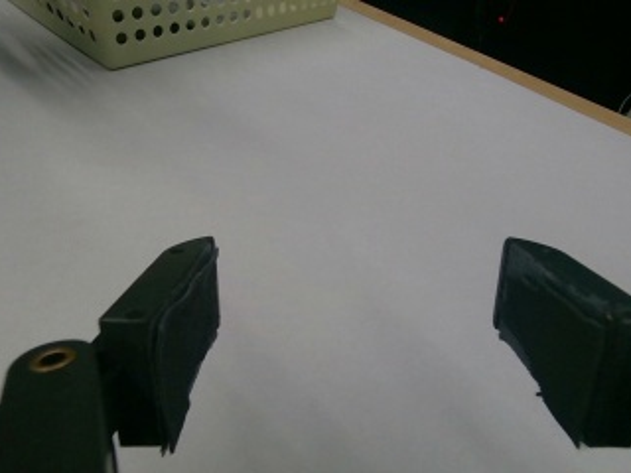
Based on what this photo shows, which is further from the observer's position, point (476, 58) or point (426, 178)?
point (476, 58)

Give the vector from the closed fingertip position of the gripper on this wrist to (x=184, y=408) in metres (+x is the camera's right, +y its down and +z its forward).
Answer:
(-0.034, 0.025, -0.034)

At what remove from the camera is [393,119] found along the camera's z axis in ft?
1.058

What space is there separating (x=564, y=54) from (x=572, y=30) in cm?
8.2

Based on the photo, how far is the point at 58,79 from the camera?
303mm

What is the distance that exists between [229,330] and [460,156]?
0.668 ft

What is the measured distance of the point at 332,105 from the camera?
1.069 ft

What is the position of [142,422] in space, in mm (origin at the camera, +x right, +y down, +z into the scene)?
(-28, 30, 70)

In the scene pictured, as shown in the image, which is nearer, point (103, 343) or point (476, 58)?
point (103, 343)

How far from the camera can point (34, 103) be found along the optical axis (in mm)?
277

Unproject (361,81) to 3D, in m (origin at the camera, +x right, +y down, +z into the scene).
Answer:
(0.039, -0.131, 0.363)

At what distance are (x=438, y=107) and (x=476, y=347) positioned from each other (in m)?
0.225

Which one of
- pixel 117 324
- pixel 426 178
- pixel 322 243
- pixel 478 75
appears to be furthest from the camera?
pixel 478 75

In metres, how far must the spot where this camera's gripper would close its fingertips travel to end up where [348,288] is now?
0.090

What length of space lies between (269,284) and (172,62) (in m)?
0.239

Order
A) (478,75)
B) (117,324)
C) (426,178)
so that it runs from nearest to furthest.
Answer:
1. (117,324)
2. (426,178)
3. (478,75)

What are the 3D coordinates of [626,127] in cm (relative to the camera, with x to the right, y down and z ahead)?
(30.3, -10.7, 41.2)

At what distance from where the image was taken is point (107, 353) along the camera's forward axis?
0.222ft

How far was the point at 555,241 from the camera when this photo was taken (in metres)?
0.242

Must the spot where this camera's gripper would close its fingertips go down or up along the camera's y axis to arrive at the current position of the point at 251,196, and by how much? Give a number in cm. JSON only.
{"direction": "up", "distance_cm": 2.9}

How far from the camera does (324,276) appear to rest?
0.666 ft

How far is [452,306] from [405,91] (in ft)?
0.728

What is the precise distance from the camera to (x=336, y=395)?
162mm

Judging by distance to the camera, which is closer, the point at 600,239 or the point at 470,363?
the point at 470,363

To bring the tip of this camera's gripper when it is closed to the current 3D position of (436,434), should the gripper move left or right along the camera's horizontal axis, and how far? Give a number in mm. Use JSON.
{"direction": "right", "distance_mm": 34}

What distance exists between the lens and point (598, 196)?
0.280m

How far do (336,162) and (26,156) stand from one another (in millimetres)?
177
